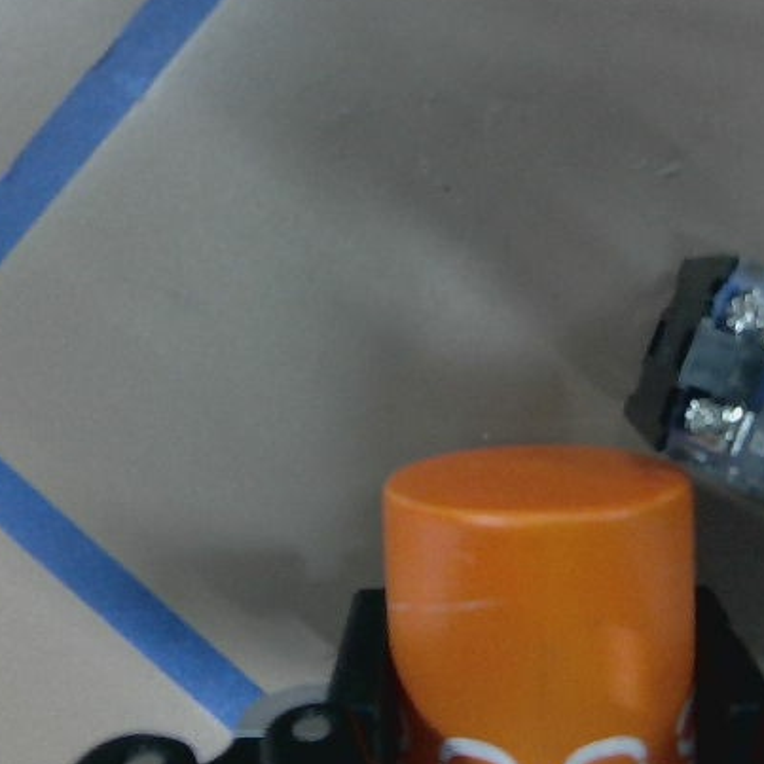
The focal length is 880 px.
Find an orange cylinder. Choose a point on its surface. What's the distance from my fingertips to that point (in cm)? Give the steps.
Where the fingertips would meet: at (530, 639), depth ≈ 16.0 cm
Orange cylinder: at (539, 562), depth ≈ 11.4 cm
Forward = object depth - fingertip depth = 11.4 - 16.0 = -4.6 cm
Right of the fingertips ≈ -0.2 cm
Down from the fingertips ≈ -2.6 cm
Distance = sqrt(forward^2 + right^2 + down^2) = sqrt((-4.6)^2 + (-0.2)^2 + (-2.6)^2) = 5.3 cm
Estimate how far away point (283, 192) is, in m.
0.156
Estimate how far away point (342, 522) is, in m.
0.159
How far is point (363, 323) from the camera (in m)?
0.157
